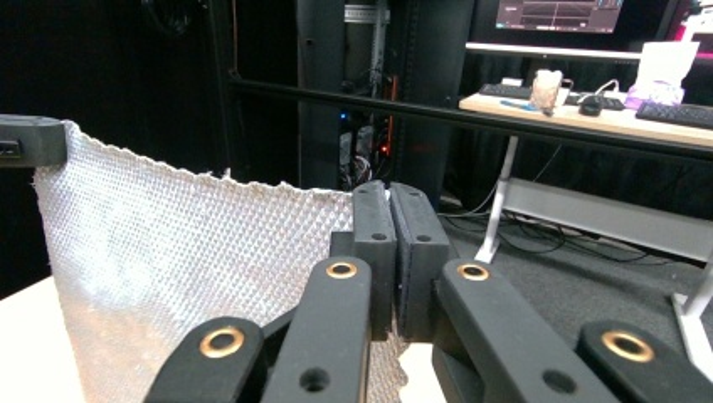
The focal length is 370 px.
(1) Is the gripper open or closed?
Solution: The gripper's fingers are closed together.
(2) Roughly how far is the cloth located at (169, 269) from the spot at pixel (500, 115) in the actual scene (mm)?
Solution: 977 millimeters.
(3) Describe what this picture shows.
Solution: A dark gripper is at the edge of a light, textured cloth whose other corner is by another dark gripper-like part, with a desk holding keyboards and a monitor in the background.
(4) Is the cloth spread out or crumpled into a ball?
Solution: Spread out
